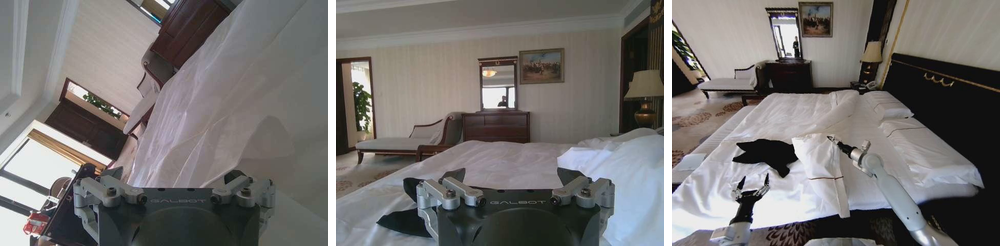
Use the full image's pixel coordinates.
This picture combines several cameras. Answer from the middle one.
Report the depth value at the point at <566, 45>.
3580 mm
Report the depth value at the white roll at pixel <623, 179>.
360 mm
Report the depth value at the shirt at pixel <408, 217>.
562 mm
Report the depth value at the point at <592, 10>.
3262 mm
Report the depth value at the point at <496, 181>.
860 mm
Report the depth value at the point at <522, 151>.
1444 mm
